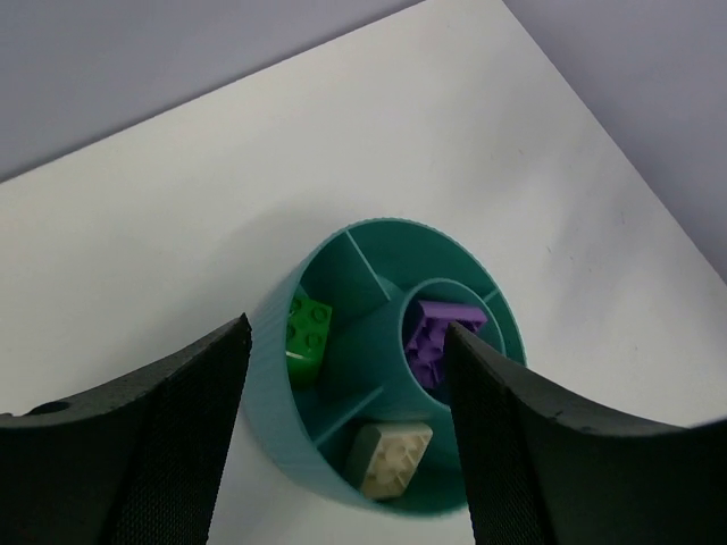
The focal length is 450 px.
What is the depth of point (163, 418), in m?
0.087
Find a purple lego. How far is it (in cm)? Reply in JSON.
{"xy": [433, 317], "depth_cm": 19.9}
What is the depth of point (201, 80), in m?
0.304
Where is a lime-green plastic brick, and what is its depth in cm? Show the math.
Pixel: (309, 317)
Edges: (297, 389), (312, 300)
Size in the image = sqrt((312 - 297)**2 + (389 - 300)**2) = 90 px
Real size ~ 4.9 cm
Depth = focal length * real size / size in the image = 450 * 4.9 / 90 = 24.5 cm
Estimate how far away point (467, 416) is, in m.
0.115
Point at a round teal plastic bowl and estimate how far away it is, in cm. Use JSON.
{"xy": [365, 368], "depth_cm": 21.2}
